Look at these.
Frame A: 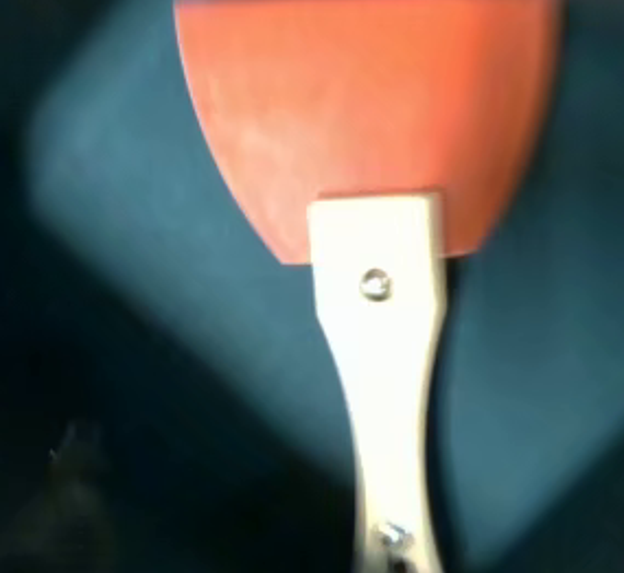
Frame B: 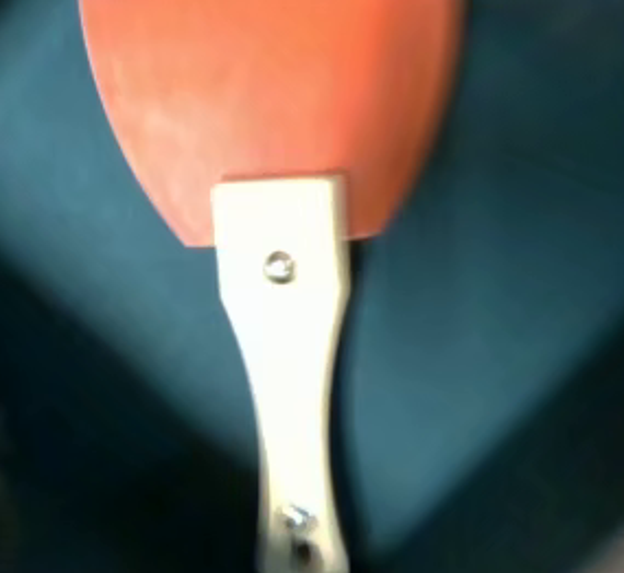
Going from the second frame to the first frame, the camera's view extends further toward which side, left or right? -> Left.
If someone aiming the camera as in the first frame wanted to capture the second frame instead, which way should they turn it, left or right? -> Right.
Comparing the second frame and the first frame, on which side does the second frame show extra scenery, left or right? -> Right.
